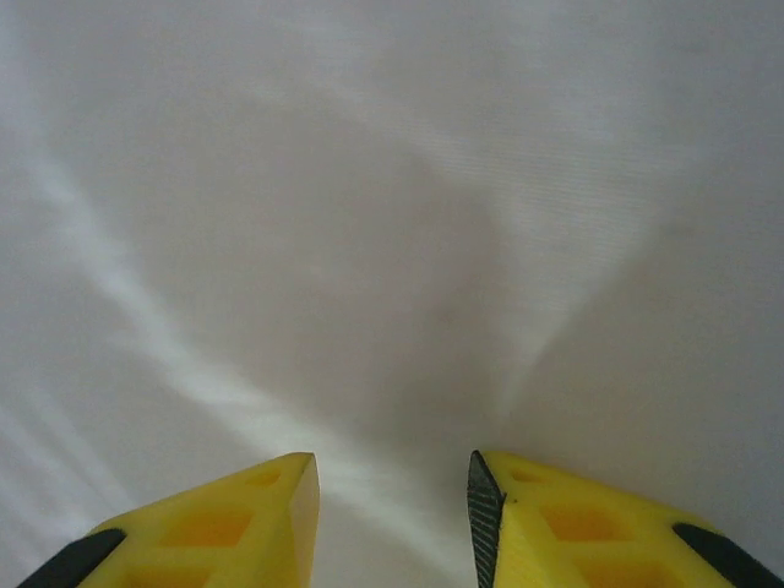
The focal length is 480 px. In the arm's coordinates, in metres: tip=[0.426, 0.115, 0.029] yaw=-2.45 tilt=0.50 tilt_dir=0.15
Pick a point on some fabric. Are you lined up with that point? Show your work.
Fabric: pixel (387, 238)
Spot straight below the gripper: (420, 444)
Error right in the picture ≈ -0.006 m
Error up in the picture ≈ 0.045 m
Picture right, in the arm's axes = (cos(yaw), sin(yaw)) = (cos(-2.45), sin(-2.45)) = (-0.770, -0.638)
Picture up, in the arm's axes = (-sin(yaw), cos(yaw)) = (0.638, -0.770)
Move = error right × picture right + error up × picture up = -0.006 × (-0.770, -0.638) + 0.045 × (0.638, -0.770) = (0.033, -0.031) m
New position = tip + move = (0.426, 0.115) + (0.033, -0.031) = (0.459, 0.084) m
Distance to move = √(0.033² + (-0.031)²) = 0.045 m
Lined up (within 0.02 m)? 0.045 ≥ 0.02, so no
